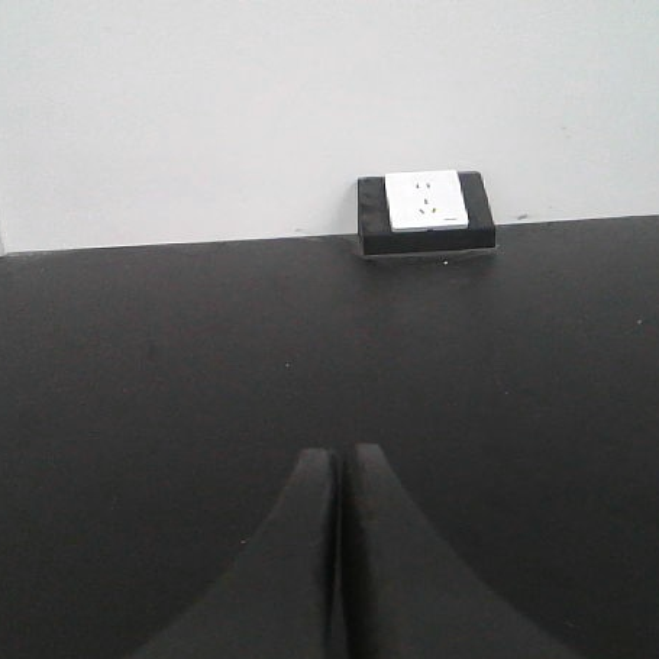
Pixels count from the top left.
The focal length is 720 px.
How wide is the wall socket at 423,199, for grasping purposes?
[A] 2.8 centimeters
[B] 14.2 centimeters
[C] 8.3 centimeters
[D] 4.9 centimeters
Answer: [C] 8.3 centimeters
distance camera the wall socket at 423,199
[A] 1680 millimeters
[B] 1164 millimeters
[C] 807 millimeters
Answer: [C] 807 millimeters
